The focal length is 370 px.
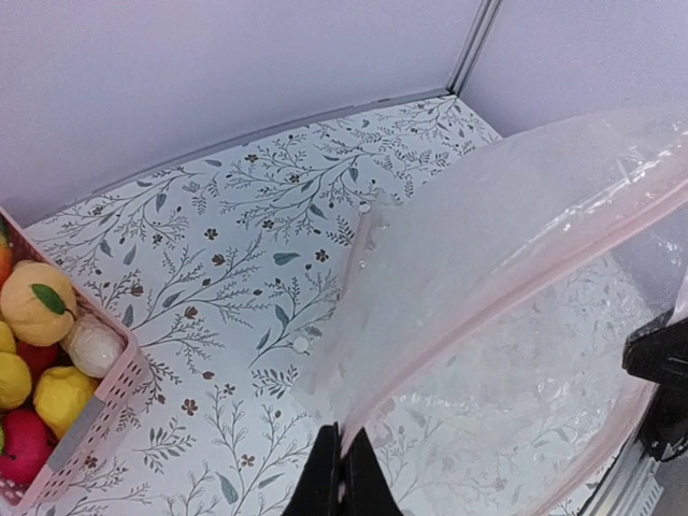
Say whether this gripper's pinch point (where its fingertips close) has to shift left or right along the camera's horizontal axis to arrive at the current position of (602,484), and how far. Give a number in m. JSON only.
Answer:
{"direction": "right", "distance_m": 0.352}

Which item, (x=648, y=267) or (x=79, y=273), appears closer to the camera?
(x=79, y=273)

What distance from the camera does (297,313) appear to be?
407mm

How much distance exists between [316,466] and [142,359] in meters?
0.314

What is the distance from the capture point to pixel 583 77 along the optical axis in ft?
1.747

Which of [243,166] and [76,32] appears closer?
[76,32]

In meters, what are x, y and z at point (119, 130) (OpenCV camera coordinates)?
(-0.298, -0.166, 0.415)

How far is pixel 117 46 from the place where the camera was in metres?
0.326

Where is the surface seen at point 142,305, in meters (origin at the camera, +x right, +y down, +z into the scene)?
(-0.226, 0.060, 0.374)

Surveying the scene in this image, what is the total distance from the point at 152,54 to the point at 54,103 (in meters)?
0.136

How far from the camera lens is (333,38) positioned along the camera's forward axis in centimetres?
50.7

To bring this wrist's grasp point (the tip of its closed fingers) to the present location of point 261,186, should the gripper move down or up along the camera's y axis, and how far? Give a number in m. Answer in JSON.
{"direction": "up", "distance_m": 0.145}

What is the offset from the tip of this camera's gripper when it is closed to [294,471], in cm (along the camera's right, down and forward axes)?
(-4.6, 16.2, 22.0)

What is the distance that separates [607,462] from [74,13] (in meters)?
0.854

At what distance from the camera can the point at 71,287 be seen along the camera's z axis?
283mm

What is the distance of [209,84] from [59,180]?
252 millimetres

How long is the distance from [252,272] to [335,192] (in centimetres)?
17.1

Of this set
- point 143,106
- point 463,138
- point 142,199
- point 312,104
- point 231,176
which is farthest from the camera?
point 463,138

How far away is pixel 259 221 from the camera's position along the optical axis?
0.465 m

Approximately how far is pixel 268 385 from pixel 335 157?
35.3 cm

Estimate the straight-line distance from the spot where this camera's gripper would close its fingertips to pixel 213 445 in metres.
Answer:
0.287

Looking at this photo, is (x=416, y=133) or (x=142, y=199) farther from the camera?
(x=416, y=133)

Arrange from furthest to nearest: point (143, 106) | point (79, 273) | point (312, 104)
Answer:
point (312, 104)
point (143, 106)
point (79, 273)

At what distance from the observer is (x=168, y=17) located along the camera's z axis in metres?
0.337

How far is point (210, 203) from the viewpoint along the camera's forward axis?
46.7 cm

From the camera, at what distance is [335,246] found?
1.527 feet

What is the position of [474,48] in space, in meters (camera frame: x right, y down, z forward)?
(0.297, -0.452, 0.689)
